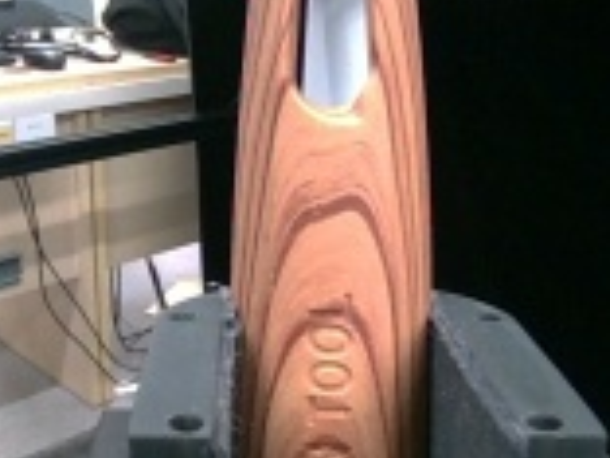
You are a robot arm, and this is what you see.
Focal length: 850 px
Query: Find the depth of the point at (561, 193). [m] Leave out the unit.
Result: 1.3
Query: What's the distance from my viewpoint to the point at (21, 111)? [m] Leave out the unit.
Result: 1.5
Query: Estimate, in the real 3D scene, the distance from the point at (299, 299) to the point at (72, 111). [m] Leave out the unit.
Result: 1.6
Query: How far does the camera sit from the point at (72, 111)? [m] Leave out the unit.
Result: 1.6
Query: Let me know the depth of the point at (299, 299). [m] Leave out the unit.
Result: 0.1
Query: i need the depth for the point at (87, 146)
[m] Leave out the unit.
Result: 1.3
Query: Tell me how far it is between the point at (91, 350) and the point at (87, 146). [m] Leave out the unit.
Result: 0.7
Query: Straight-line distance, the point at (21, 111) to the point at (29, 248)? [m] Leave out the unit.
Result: 0.3
